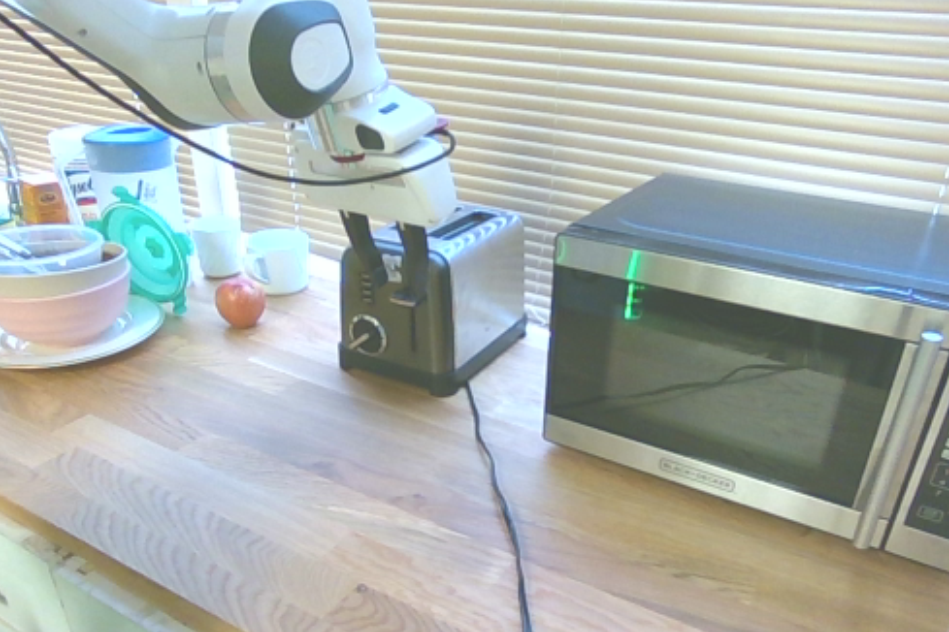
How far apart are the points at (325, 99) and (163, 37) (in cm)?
13.5
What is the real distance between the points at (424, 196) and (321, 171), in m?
0.15
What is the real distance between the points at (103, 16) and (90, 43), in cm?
2.2
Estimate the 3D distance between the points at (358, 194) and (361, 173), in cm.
2.6
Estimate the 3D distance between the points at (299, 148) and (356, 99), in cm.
13.0
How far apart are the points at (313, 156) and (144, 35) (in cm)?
20.5
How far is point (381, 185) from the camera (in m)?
0.74
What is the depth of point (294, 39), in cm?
58.2
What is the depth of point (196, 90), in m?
0.62
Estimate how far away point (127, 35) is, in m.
0.60
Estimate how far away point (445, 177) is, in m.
0.71
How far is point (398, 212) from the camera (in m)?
0.75
